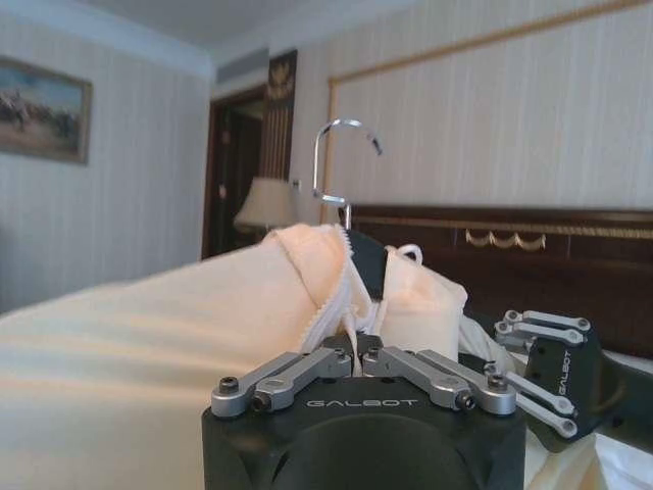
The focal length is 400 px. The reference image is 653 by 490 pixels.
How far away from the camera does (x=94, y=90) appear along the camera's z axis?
2.939 meters

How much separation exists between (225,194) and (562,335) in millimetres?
3573

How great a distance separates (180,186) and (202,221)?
14.42 inches

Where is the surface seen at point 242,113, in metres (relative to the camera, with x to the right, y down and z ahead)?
(-0.772, -1.223, 3.588)

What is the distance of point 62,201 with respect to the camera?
287.2 centimetres

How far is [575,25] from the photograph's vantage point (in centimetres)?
161.9

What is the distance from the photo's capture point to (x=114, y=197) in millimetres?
3111

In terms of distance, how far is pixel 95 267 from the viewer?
3.071m

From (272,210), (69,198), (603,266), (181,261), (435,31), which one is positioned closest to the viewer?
(603,266)

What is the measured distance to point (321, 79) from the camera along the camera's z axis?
260.2 centimetres

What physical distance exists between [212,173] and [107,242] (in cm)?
103.4

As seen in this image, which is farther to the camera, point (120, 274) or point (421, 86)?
point (120, 274)

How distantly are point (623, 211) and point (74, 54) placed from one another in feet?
11.278

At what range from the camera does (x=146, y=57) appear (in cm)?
318.0

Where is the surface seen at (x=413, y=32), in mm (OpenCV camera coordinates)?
(454, -1167, 2135)

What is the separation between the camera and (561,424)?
0.244 meters

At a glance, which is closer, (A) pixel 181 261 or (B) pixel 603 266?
(B) pixel 603 266

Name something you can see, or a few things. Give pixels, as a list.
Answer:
- clothes hanger [368,260]
